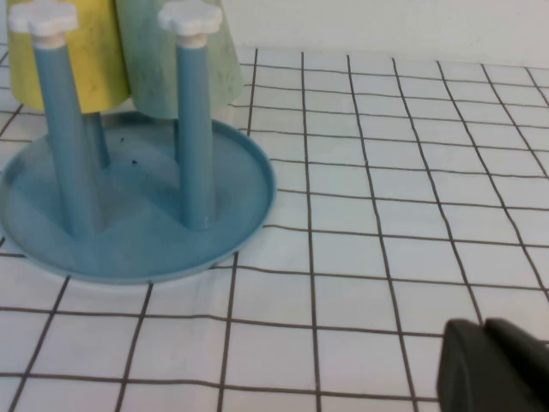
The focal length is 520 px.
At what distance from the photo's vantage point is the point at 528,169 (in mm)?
427

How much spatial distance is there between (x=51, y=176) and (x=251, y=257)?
0.161 m

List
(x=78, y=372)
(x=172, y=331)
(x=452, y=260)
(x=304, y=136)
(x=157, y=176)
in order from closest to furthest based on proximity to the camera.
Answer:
(x=78, y=372) → (x=172, y=331) → (x=452, y=260) → (x=157, y=176) → (x=304, y=136)

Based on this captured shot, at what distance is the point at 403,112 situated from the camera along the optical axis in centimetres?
48.2

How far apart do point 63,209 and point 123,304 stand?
0.074 meters

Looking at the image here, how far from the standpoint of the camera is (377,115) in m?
0.476

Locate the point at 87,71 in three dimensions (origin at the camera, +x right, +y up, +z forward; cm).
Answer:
(-11.2, 8.8, 31.8)

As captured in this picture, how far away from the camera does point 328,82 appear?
0.516 m

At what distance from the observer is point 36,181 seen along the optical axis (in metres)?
0.370

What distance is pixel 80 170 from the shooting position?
0.301m

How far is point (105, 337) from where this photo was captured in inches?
11.03

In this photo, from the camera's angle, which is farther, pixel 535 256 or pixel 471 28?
pixel 471 28

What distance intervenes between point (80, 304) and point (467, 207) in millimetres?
274

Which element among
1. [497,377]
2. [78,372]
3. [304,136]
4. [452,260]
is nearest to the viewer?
[497,377]

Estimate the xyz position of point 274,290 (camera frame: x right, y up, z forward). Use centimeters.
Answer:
(0.1, -4.4, 31.3)

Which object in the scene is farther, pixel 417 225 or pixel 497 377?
pixel 417 225

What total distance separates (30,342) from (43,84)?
5.25 inches

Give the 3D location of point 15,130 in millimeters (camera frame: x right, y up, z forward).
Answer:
(-205, 69, 419)

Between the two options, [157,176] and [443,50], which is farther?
[443,50]

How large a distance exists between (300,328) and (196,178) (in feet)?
0.359

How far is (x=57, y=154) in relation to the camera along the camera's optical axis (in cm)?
29.3

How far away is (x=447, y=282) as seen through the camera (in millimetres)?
328

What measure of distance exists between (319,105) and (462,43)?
0.196m
